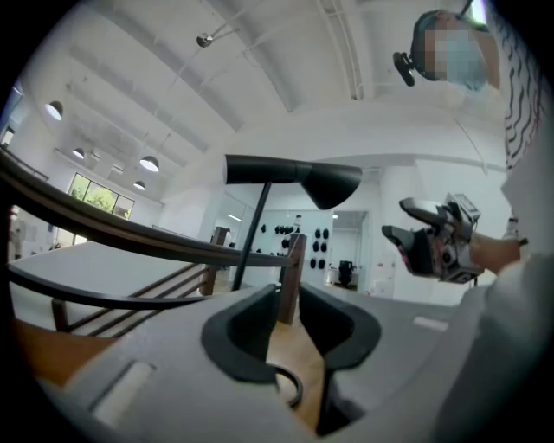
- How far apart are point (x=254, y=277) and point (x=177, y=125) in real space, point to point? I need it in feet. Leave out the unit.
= 15.4
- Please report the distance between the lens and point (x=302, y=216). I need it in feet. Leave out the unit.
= 11.5
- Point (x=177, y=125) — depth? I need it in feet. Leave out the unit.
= 8.1
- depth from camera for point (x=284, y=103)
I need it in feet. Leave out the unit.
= 6.4
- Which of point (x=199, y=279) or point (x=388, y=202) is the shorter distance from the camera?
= point (x=199, y=279)
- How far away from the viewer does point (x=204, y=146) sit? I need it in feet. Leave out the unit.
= 11.0
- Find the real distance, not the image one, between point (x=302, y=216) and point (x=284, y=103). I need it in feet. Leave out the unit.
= 8.7
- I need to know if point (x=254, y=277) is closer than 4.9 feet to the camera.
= No.
